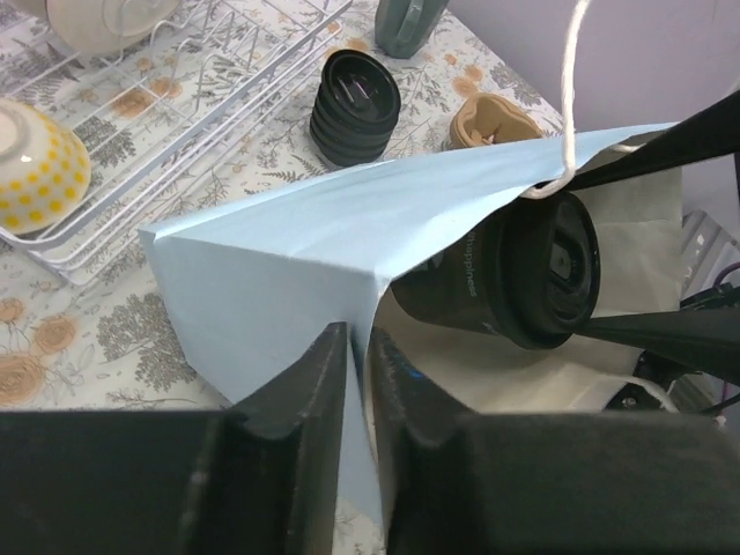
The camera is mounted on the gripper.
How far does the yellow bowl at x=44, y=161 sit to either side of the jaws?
24.6 centimetres to the left
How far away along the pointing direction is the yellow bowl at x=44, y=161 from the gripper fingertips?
21.2 centimetres
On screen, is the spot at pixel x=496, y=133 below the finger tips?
no
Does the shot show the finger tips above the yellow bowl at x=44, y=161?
no
